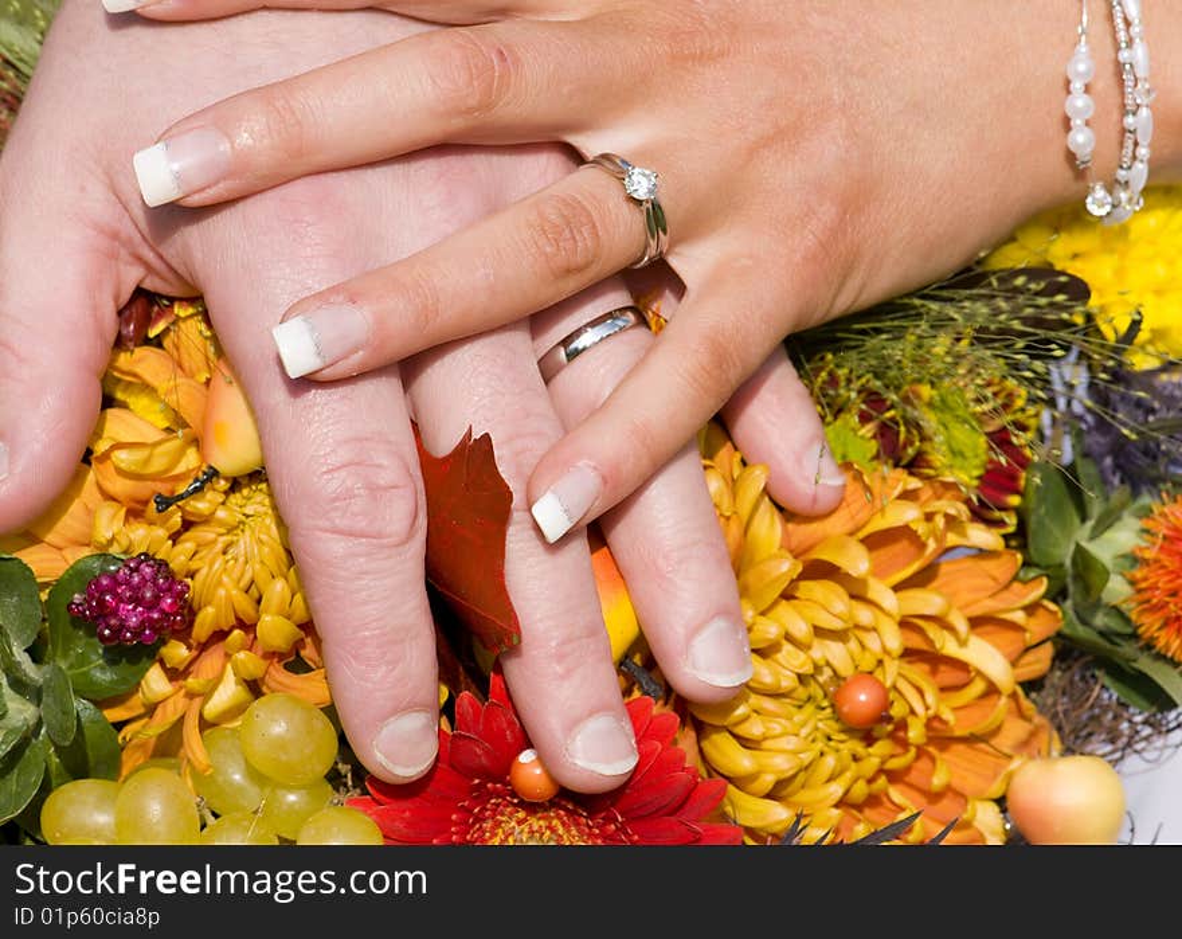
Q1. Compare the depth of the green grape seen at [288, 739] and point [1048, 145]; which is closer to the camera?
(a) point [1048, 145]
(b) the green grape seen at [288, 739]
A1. (b)

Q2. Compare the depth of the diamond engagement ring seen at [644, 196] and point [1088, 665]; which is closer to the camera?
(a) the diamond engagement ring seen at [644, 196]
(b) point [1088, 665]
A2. (a)

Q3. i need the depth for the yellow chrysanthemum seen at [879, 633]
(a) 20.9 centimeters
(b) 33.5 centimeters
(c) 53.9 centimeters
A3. (b)

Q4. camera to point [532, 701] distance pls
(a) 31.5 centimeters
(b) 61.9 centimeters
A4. (a)

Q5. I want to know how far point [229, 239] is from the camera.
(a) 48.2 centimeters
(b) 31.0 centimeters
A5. (b)

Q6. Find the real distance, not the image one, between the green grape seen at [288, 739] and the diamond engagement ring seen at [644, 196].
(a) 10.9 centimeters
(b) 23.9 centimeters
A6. (a)

